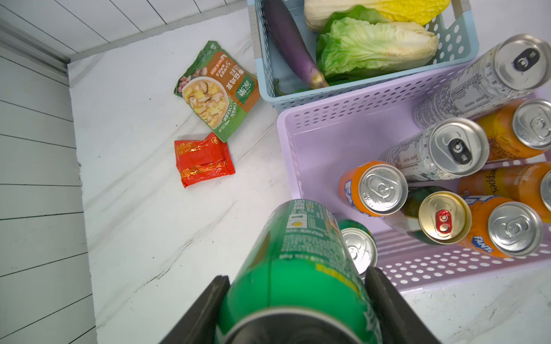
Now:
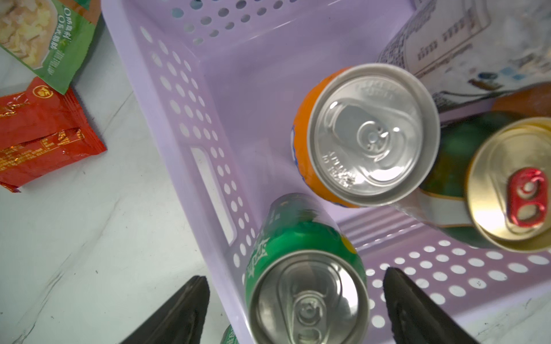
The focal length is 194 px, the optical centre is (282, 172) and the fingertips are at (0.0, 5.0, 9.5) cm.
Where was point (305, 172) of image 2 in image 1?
[354, 198]
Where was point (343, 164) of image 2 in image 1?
[370, 197]
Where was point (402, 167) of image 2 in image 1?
[393, 202]
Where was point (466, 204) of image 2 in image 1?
[418, 220]
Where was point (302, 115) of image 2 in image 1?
[355, 177]
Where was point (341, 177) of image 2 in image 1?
[370, 202]
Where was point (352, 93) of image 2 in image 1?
[376, 172]
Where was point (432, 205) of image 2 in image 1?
[407, 221]
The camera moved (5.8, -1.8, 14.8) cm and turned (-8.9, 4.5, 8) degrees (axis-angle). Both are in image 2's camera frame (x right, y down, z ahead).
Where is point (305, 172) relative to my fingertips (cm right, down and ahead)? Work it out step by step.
Match in image 1: (354, 198)
Lens distortion: small
With the camera's turn undone = (354, 198) rotated by (8.9, -4.5, -8) degrees = (338, 159)
Disparity in x = 338 − 305 = 33 px
Pixels from centre = 338 − 282 = 56 px
Depth = (focal length × move right − pixels from centre × move ahead) ÷ disparity = (194 × 5.8 − 56 × 14.8) ÷ 33 = (1125.2 − 828.8) ÷ 33 = 296.4 ÷ 33 = 9.0 cm
Right of the camera = (x − centre x) × depth ÷ focal length = (305 − 282) × 9.0 ÷ 194 = 1.1 cm
Down from the camera = (y − centre y) × depth ÷ focal length = (172 − 172) × 9.0 ÷ 194 = 0.0 cm
Offset = (right, down, depth) − fingertips = (1.1, 0.0, 9.0) − (0.0, 5.0, 9.5) = (1.1, -5.0, -0.5) cm
Would the fingertips close on that exact spot? no
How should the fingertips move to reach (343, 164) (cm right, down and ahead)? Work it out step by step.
Match in image 1: (370, 197)
Lens distortion: small
With the camera's turn undone = (370, 197) rotated by (8.9, -4.5, -8) degrees = (352, 156)
Disparity in x = 352 − 343 = 9 px, too small to triangulate
Depth by eye ≈ 8.2 cm
Right of the camera = (x − centre x) × depth ÷ focal length = (343 − 282) × 8.2 ÷ 194 = 2.6 cm
Down from the camera = (y − centre y) × depth ÷ focal length = (164 − 172) × 8.2 ÷ 194 = -0.3 cm
Offset = (right, down, depth) − fingertips = (2.6, -0.3, 8.2) − (0.0, 5.0, 9.5) = (2.6, -5.3, -1.3) cm
Would the fingertips close on that exact spot? no
